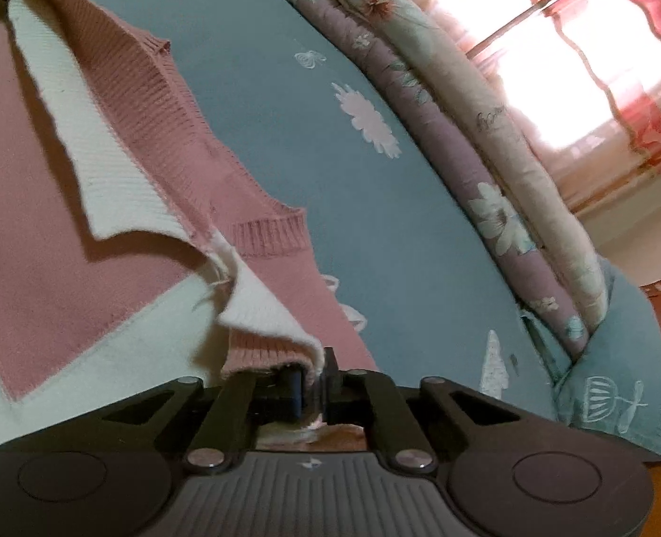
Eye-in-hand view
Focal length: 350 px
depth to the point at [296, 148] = 30 centimeters
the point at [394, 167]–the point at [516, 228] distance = 32 centimeters
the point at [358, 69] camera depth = 65 centimeters
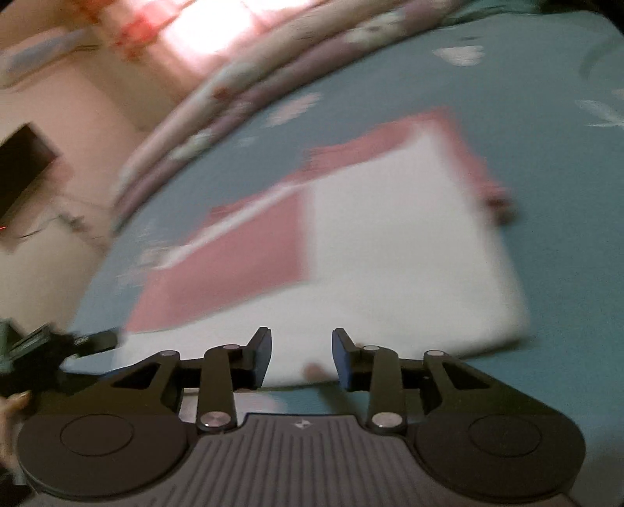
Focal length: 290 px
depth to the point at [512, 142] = 18 centimeters
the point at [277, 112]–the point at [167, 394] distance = 72 centimeters
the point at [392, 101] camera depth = 34 centimeters
